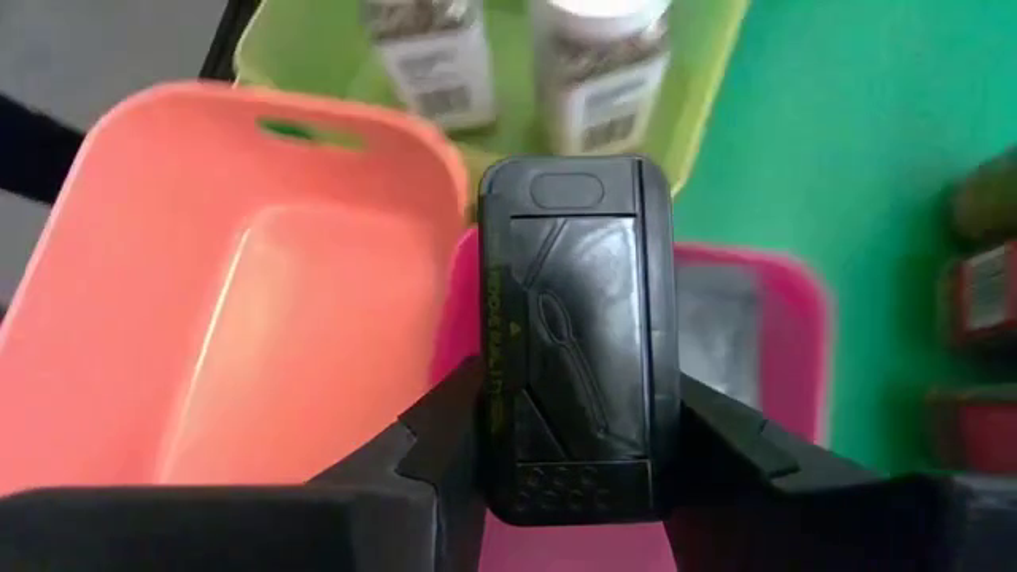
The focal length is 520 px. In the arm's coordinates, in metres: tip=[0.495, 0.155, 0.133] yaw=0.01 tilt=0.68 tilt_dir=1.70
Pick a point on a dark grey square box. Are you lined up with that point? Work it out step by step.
Dark grey square box: at (576, 318)
Going straight down, the gripper lands at: (565, 377)
Gap right in the picture ≈ 0.002 m
Gap up in the picture ≈ 0.004 m
Picture right, in the arm's axes = (cos(yaw), sin(yaw)) = (cos(0.01), sin(0.01)) = (1.000, 0.010)
Picture up, in the arm's axes = (-sin(yaw), cos(yaw)) = (-0.010, 1.000)
Move = gap right * picture right + gap up * picture up = 0.002 * (1.000, 0.010) + 0.004 * (-0.010, 1.000) = (0.002, 0.004) m
New position = tip + move = (0.495, 0.155) + (0.002, 0.004) = (0.497, 0.159) m
Length of the move = sqrt(0.002^2 + 0.004^2) = 0.004 m
Lined up (within 0.02 m)? 0.004 < 0.02, so yes
